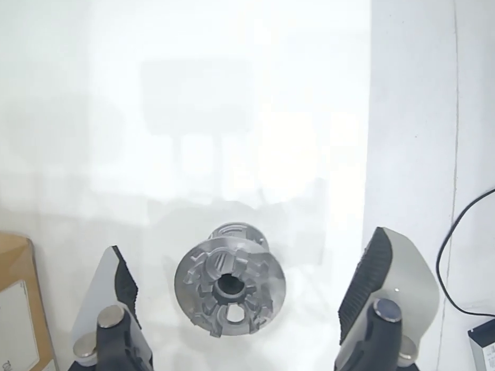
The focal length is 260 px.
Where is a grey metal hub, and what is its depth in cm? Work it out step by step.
Position in the image: (230, 287)
Opposite edges: (199, 243), (264, 325)
Size in pixels = sqrt((264 - 199)^2 + (325 - 243)^2) = 105 px
Physical size ≈ 5.3 cm
Depth = focal length * physical size / size in pixels = 260 * 5.3 / 105 = 13.1 cm
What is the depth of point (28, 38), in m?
0.140
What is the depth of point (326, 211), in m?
0.170
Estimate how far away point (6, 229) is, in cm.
18.0
